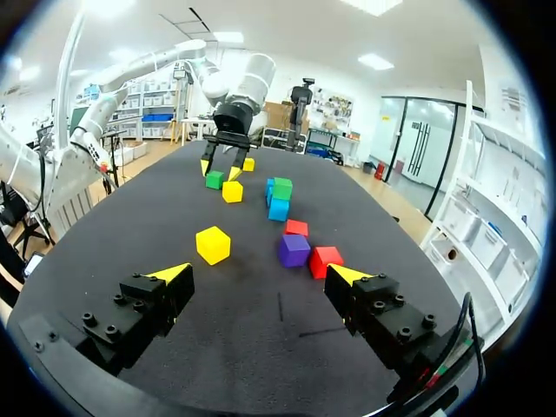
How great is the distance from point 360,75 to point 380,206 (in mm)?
5045

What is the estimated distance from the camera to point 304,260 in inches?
8.74

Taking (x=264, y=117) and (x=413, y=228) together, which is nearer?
(x=413, y=228)

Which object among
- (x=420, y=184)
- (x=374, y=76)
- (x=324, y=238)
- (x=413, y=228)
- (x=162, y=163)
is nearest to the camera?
(x=324, y=238)

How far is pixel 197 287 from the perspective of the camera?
172mm

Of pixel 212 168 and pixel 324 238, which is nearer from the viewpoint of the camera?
pixel 324 238

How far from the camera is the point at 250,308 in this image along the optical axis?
0.162m

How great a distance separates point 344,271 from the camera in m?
0.088

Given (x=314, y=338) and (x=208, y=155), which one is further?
(x=208, y=155)

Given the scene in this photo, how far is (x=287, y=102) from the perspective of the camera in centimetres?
396.3

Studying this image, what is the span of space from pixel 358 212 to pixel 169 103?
4988mm

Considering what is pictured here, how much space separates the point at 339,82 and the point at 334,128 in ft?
4.266

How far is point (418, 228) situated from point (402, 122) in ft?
9.063

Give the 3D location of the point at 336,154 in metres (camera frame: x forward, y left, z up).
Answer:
(4.411, -1.837, 1.247)

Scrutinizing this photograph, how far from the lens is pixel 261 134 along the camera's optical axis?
13.701ft

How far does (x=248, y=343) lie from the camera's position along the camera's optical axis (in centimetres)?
12.7

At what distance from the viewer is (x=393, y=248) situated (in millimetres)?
288

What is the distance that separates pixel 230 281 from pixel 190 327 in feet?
0.237

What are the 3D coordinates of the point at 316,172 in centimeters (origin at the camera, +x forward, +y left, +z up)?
(62.5, -17.9, 10.5)

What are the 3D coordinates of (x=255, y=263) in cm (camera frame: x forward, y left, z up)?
(22.1, 1.2, -7.7)

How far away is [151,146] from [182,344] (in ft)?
14.539

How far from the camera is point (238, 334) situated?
133 mm

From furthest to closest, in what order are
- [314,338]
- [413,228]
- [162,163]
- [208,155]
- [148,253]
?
1. [413,228]
2. [162,163]
3. [208,155]
4. [148,253]
5. [314,338]
